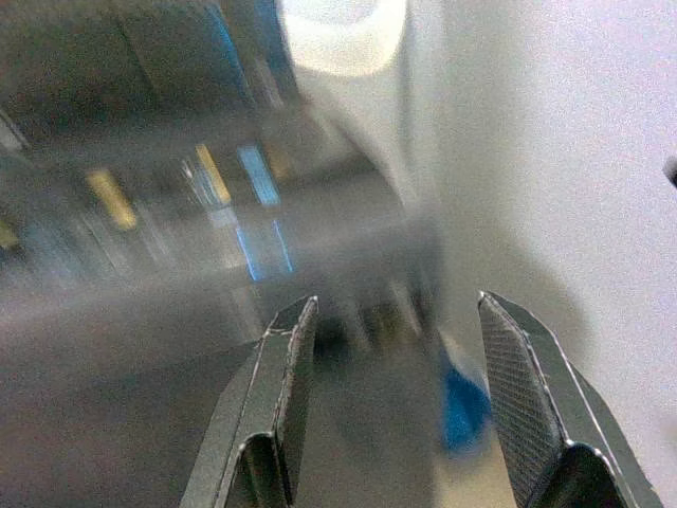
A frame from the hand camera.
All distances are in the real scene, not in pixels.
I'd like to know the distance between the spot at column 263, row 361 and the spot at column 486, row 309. approximately 5.4 centimetres
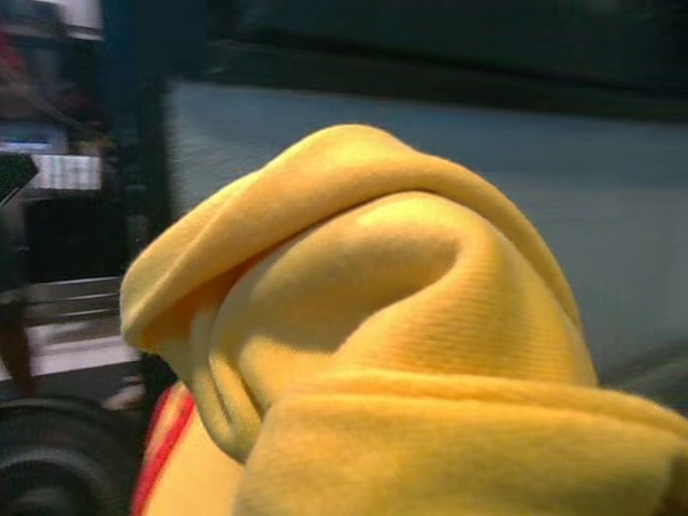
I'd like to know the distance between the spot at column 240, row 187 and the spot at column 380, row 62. approximately 24.3 centimetres
